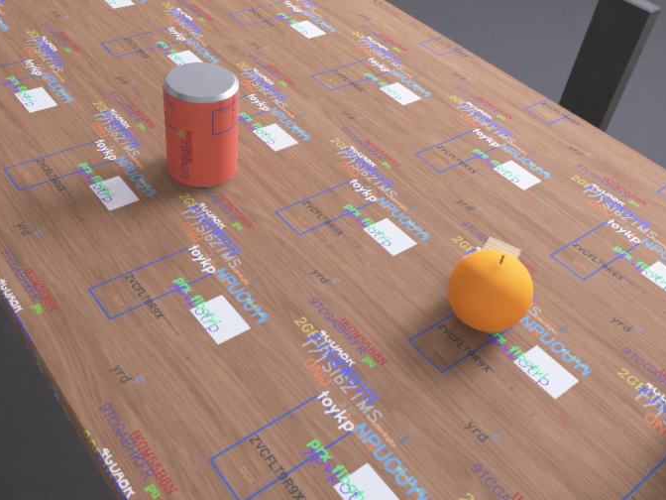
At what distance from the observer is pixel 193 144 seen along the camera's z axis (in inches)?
26.98

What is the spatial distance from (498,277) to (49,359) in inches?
14.68

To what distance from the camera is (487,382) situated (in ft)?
1.924

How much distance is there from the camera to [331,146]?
31.93 inches

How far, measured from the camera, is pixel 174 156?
705 mm

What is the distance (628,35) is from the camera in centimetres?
168.2

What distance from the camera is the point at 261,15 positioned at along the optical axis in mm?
1037

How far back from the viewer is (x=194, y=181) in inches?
28.21

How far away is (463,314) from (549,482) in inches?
5.93

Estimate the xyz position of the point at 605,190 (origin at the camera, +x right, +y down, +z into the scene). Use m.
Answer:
(0.314, -0.068, 0.808)

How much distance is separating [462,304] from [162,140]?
394mm

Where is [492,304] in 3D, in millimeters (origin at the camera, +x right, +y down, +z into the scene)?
(133, 45, 583)

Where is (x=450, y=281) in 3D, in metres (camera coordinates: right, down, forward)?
(0.103, 0.028, 0.614)

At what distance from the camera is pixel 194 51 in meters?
0.937

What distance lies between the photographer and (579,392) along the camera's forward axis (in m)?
0.590
